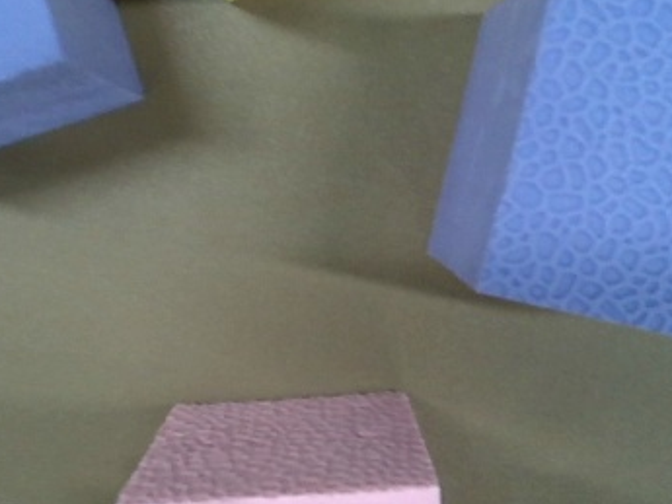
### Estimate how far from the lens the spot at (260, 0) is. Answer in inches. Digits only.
7.3

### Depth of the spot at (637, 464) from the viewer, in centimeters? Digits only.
19.8

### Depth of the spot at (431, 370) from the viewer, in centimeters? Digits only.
19.5

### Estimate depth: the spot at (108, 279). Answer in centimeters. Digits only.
19.1

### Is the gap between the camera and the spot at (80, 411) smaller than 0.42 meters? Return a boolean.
True

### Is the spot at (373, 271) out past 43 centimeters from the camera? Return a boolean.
False

